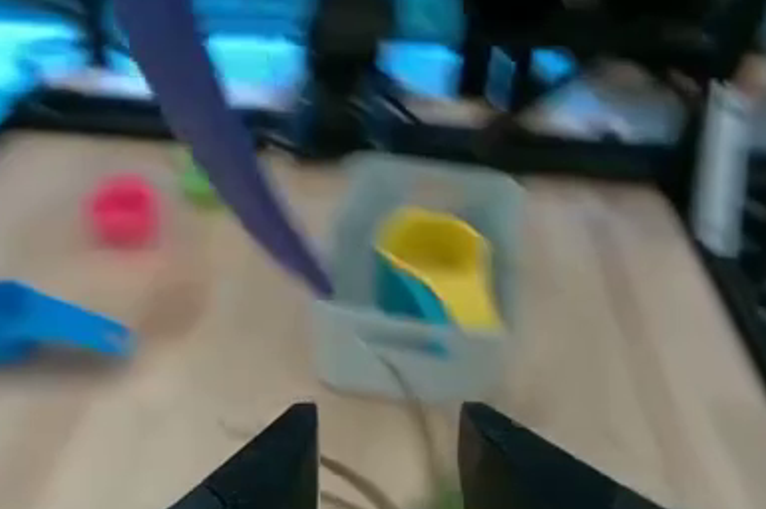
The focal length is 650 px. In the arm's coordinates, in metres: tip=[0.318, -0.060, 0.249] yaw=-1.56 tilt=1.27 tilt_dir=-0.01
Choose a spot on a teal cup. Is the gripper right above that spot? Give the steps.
Teal cup: pixel (410, 293)
Spot straight below the gripper: below the image
Gap right in the image ≈ 0.062 m
Gap up in the image ≈ 0.296 m
Image right, in the arm's axes = (cos(yaw), sin(yaw)) = (cos(-1.56), sin(-1.56)) = (0.011, -1.000)
Image up, in the arm's axes = (-sin(yaw), cos(yaw)) = (1.000, 0.011)
Move = gap right · image right + gap up · image up = 0.062 · (0.011, -1.000) + 0.296 · (1.000, 0.011) = (0.297, -0.059) m
New position = tip + move = (0.318, -0.060) + (0.297, -0.059) = (0.615, -0.119) m
Length of the move = √(0.297² + (-0.059)²) = 0.303 m
Lined up (within 0.02 m)? 0.303 ≥ 0.02, so no
